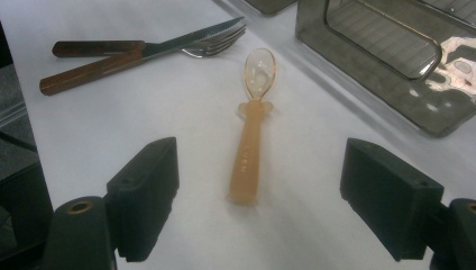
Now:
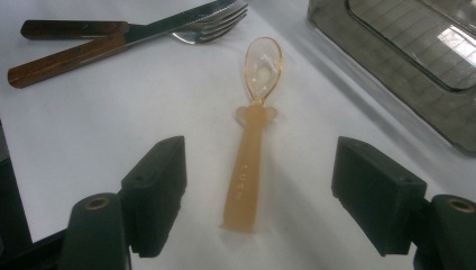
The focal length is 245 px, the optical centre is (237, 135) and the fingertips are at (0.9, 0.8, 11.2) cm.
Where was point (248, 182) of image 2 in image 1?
[250, 160]
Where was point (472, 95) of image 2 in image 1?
[427, 84]
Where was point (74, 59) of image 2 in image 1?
[98, 70]
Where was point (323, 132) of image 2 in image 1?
[313, 122]
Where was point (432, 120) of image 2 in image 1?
[402, 110]
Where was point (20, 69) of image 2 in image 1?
[51, 79]
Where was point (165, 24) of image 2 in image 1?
[176, 42]
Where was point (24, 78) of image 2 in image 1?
[53, 86]
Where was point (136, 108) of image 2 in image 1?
[151, 109]
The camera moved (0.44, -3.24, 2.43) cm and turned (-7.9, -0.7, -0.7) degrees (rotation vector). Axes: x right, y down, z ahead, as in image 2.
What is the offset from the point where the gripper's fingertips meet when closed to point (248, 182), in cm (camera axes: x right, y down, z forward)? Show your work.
In image 1: (250, 160)
Lens distortion: small
Corrected for the turn = (250, 160) rotated by (7.9, 0.7, 0.7) degrees = (253, 126)
Parallax in y = 126 - 182 = -56 px
Pixels from centre = 126 - 135 = -9 px
Depth = (focal length · move down - pixels from centre · move ahead) / parallax = (245 · (-3.24) - (-9) · 2.43) / (-56) = (-793.8 - (-21.87)) / (-56) = -771.93 / (-56) = 13.8 cm
Right of the camera = (x - centre x) · depth / focal length = (248 - 237) · 13.8 / 245 = 0.6 cm
Down from the camera = (y - centre y) · depth / focal length = (182 - 135) · 13.8 / 245 = 2.6 cm
From the fingertips = (right, down, depth) - fingertips = (0.6, 2.6, 13.8) - (0.9, 0.8, 11.2) = (-0.3, 1.8, 2.6) cm
Between the fingers? no
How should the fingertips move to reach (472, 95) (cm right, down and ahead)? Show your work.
In image 1: (427, 84)
Lens distortion: small
Corrected for the turn = (427, 84) rotated by (7.9, 0.7, 0.7) degrees = (440, 49)
Parallax in y = 49 - 95 = -46 px
Pixels from centre = 49 - 135 = -86 px
Depth = (focal length · move down - pixels from centre · move ahead) / parallax = (245 · (-3.24) - (-86) · 2.43) / (-46) = (-793.8 - (-208.98)) / (-46) = -584.82 / (-46) = 12.7 cm
Right of the camera = (x - centre x) · depth / focal length = (472 - 237) · 12.7 / 245 = 12.2 cm
Down from the camera = (y - centre y) · depth / focal length = (95 - 135) · 12.7 / 245 = -2.1 cm
From the fingertips = (right, down, depth) - fingertips = (12.2, -2.1, 12.7) - (0.9, 0.8, 11.2) = (11.3, -2.9, 1.5) cm
Between the fingers? no
